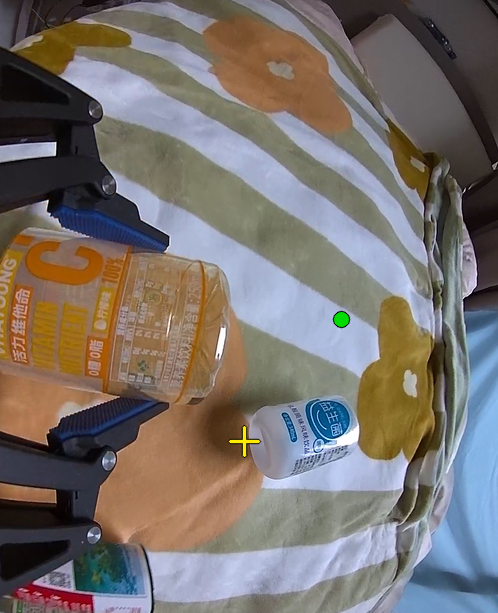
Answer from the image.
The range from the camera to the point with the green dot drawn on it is 0.30 meters.
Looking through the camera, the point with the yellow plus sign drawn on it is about 0.21 meters away.
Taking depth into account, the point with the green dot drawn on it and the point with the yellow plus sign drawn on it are 0.17 meters apart.
